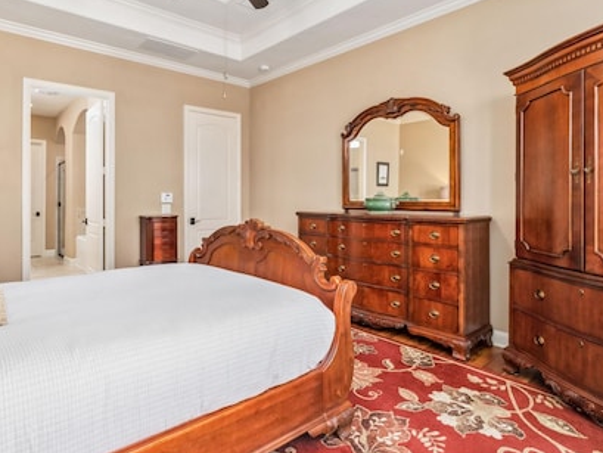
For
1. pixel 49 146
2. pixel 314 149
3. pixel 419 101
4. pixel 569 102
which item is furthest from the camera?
pixel 49 146

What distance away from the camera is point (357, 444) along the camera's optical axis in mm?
1942

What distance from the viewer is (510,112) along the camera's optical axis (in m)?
3.17

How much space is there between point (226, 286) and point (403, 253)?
1.77 metres

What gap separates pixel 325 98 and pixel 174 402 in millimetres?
3868

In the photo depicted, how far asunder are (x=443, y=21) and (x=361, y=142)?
1.28m

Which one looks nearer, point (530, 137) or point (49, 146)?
point (530, 137)

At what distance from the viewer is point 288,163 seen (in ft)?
16.3

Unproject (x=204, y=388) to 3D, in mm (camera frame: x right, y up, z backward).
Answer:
(-349, -566, -1390)

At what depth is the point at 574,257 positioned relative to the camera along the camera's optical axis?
2.35m

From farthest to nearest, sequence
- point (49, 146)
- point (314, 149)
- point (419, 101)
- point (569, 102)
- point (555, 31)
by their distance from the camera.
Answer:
1. point (49, 146)
2. point (314, 149)
3. point (419, 101)
4. point (555, 31)
5. point (569, 102)

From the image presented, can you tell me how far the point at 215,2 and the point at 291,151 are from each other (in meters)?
1.93

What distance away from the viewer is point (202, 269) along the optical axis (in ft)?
8.14

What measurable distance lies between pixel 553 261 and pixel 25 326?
2.71m

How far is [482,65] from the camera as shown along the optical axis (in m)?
3.30

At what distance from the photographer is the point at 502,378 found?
9.01 ft

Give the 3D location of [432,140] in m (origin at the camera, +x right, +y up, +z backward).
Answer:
(1.14, 0.77, -3.62)

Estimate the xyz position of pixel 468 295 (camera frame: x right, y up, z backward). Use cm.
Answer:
(119, -49, -308)

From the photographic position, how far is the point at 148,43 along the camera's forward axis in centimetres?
389

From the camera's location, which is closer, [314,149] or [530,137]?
[530,137]

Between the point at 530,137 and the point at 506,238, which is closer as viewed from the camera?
the point at 530,137

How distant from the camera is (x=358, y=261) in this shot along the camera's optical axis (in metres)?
3.62

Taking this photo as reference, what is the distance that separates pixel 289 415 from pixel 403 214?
2335 millimetres
